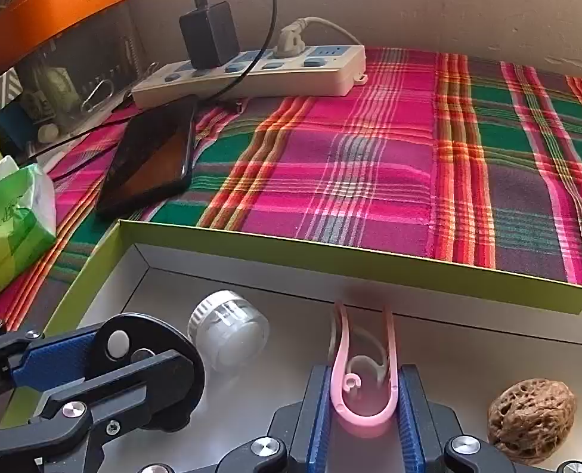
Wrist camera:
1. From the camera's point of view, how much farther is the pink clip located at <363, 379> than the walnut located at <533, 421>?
0.035 m
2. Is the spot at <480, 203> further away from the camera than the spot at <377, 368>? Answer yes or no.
yes
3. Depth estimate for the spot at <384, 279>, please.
0.125 m
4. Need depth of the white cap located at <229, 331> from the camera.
0.125 m
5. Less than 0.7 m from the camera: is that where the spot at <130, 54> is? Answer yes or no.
yes
